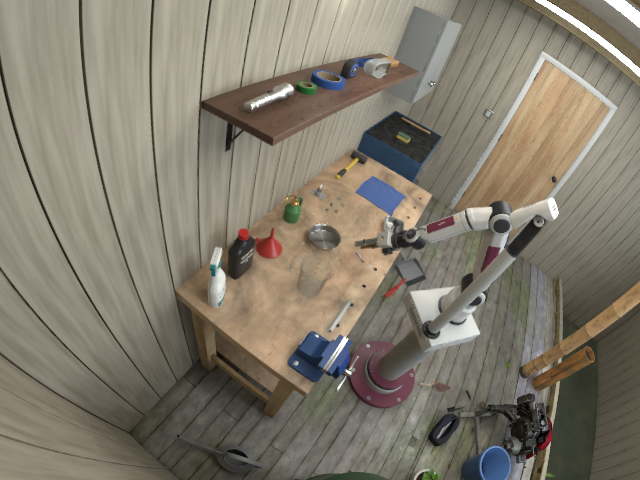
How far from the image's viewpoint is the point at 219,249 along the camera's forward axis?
99.4 centimetres

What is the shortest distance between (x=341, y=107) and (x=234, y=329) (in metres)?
0.828

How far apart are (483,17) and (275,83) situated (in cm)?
264.3

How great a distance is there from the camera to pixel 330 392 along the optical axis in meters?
1.885

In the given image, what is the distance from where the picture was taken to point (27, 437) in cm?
31.8

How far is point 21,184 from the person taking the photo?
40.6 centimetres

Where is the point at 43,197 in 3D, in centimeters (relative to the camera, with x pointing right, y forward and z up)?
(-53.7, 46.7, 8.3)

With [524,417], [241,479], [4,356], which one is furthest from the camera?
[524,417]

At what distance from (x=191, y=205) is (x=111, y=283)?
1.135 ft

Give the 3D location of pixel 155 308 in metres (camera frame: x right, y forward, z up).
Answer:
(-0.610, 1.080, -0.254)

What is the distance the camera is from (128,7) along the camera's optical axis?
15.73 inches

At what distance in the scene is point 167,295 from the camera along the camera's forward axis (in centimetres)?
111.4

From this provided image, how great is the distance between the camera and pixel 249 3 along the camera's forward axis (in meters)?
0.636

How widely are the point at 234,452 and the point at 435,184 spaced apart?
326.9 cm

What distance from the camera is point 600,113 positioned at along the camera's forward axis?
2.069 metres

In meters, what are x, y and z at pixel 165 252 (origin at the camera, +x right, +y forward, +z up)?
(-0.498, 0.966, -0.040)

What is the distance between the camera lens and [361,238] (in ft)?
5.170

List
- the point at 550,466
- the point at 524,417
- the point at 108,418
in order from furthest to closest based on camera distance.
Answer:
1. the point at 550,466
2. the point at 524,417
3. the point at 108,418

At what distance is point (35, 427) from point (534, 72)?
368.0 centimetres

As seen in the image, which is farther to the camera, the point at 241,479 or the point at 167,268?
the point at 241,479

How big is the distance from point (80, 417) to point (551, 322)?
385.7 cm

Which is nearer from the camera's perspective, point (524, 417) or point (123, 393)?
point (123, 393)

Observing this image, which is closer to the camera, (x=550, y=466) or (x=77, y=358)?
(x=77, y=358)
